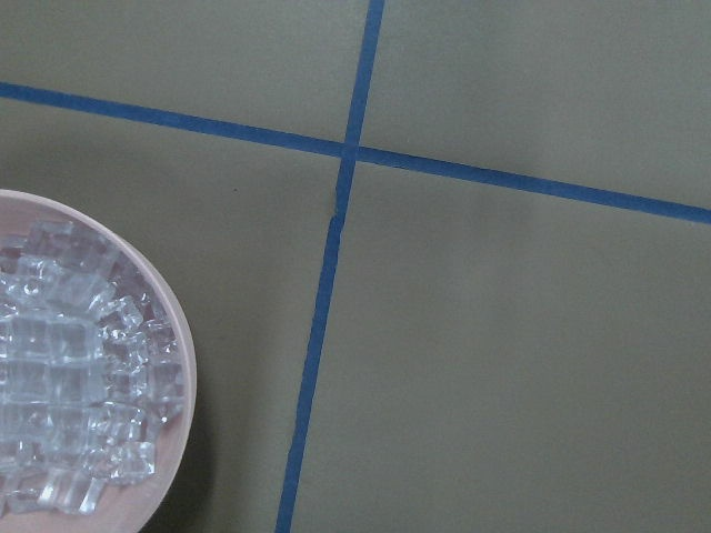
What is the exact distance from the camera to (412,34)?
34.7 cm

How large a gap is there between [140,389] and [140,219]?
4.52 inches

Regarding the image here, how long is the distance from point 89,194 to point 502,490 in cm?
34.6

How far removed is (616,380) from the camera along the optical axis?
356 millimetres

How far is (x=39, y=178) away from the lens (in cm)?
34.3

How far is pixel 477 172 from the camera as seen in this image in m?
0.350

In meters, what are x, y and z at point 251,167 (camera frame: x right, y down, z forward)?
(-0.071, -0.066, 0.346)

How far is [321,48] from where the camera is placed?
346mm

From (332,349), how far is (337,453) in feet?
0.236

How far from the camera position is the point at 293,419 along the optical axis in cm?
35.1

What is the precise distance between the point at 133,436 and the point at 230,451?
73 millimetres

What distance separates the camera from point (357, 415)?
1.156ft

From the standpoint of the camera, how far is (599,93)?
35.1 centimetres

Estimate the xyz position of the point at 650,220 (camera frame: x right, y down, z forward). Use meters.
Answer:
(0.203, -0.031, 0.354)

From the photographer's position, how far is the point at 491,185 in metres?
0.351

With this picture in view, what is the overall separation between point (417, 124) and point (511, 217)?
90 millimetres

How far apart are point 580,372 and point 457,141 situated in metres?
0.181

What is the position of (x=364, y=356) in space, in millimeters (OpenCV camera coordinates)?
(5, 63, 352)
